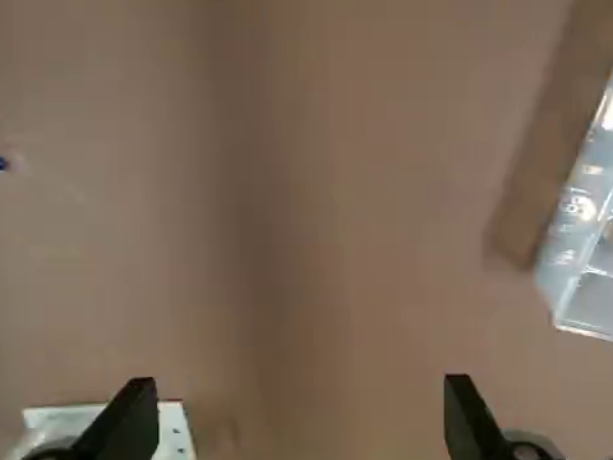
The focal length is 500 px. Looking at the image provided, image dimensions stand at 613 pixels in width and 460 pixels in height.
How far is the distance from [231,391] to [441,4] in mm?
521

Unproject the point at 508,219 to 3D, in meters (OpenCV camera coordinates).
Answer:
(0.222, -0.012, 0.532)

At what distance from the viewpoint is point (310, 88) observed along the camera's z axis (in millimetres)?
501

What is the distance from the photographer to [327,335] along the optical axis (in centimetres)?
61.1

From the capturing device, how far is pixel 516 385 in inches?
24.05

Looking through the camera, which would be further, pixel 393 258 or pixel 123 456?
pixel 393 258

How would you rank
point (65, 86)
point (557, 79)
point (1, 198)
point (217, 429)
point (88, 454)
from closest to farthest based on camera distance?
point (88, 454) < point (557, 79) < point (65, 86) < point (1, 198) < point (217, 429)

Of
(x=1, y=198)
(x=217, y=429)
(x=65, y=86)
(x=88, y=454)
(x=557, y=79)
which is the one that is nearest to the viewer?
(x=88, y=454)

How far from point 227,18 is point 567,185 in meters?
0.391

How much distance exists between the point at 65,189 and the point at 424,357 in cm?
46.6

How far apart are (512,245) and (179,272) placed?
0.386 meters

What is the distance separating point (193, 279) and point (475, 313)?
1.106ft

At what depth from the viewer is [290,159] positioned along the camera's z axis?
53.1cm

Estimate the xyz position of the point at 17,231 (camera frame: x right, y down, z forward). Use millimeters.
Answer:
(-341, 2, 600)

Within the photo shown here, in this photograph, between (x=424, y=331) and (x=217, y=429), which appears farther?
(x=217, y=429)

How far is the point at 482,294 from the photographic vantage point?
56.9 centimetres

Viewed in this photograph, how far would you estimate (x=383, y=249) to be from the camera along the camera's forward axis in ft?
1.840

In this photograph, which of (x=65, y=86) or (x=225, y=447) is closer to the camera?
(x=65, y=86)

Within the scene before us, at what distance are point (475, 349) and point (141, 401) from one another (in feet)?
1.763

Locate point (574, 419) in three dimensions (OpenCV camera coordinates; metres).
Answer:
(0.341, 0.242, 0.622)

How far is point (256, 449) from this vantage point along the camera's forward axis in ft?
2.262

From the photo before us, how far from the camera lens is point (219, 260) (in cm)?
58.7

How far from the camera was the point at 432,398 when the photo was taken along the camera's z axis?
2.069ft
